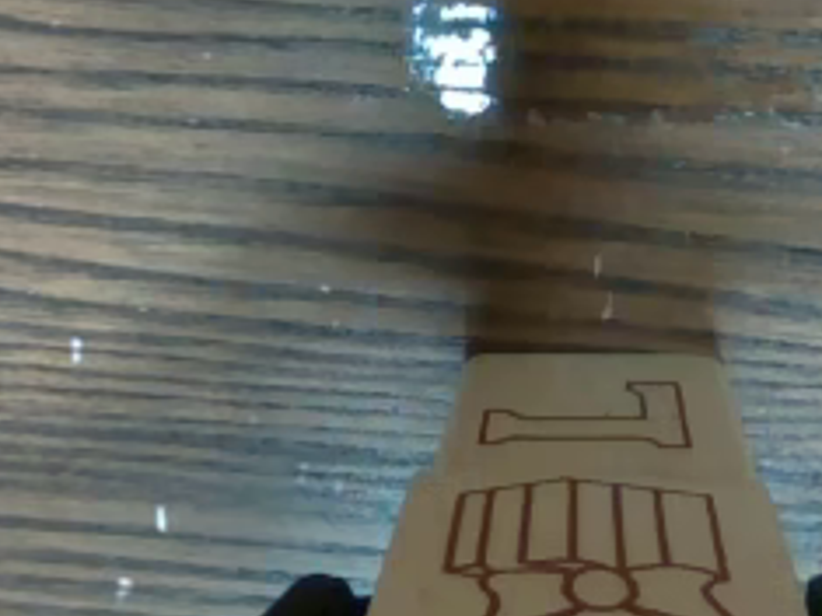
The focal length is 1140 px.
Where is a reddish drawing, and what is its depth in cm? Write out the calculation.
Pixel: (571, 547)
Edge pixels: (445, 560), (725, 560)
Span in pixels = 725 - 445 = 280 px
Actual span: about 2.2 cm
Distance from the camera = focal length * actual span / span in pixels = 1140 * 2.2 / 280 = 9.0 cm
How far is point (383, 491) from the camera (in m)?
0.134
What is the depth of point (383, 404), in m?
0.131
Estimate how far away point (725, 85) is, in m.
0.120
